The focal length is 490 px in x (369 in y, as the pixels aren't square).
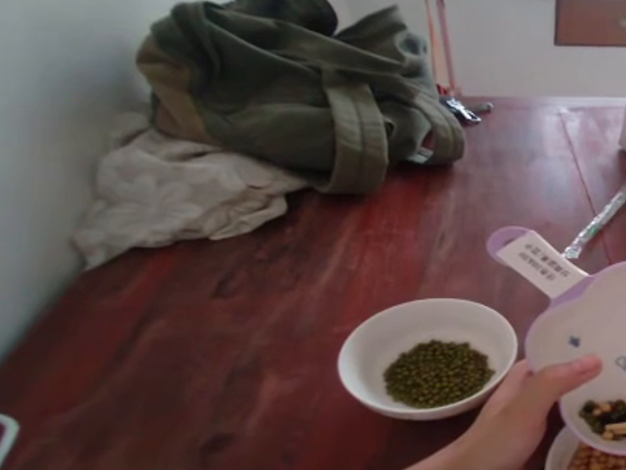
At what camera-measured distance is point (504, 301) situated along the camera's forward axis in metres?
0.425

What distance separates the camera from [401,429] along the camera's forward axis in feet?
1.164

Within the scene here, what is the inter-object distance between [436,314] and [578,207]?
0.273 m

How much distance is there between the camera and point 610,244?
452 mm

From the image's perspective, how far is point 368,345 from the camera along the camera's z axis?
14.63 inches

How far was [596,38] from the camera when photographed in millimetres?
1539

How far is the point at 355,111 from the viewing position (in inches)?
23.13

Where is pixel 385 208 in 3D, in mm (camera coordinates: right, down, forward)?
(72, -42, 594)

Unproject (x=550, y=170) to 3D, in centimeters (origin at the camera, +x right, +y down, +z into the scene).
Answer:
(27.5, -12.1, 60.0)

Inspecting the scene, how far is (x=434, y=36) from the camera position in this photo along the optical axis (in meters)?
1.540

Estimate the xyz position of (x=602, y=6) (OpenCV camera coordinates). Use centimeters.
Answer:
(84.8, -99.9, 147.8)

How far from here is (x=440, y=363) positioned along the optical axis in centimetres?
37.0

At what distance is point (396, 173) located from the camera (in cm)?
65.3
